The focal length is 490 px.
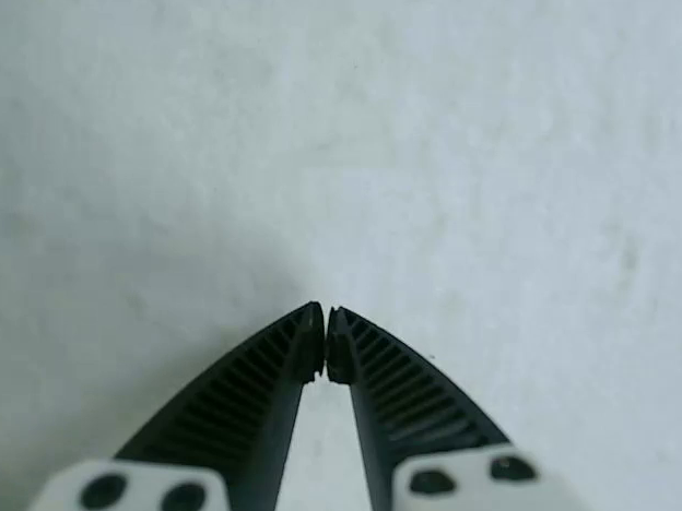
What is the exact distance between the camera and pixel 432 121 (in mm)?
159

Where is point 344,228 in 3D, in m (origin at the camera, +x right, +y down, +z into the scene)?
(0.001, -0.008, 0.155)

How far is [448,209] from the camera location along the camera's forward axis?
0.162 m

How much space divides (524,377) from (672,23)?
141 millimetres

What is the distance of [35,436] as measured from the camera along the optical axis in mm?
140

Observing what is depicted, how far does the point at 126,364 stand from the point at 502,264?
123 mm

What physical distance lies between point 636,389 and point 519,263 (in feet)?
0.234

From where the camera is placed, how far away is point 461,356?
0.167 metres

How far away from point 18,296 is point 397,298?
10.9cm

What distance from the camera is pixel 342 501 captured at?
16.1cm

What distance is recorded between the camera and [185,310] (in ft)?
0.478

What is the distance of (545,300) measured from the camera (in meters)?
0.173

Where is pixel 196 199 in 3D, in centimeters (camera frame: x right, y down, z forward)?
(-4.2, -1.6, 14.5)

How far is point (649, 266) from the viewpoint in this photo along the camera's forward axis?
0.595 ft

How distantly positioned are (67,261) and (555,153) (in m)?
0.157

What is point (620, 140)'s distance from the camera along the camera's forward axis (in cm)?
17.5

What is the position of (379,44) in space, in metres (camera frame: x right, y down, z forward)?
(0.012, -0.066, 0.154)

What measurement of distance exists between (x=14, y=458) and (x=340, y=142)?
130 mm
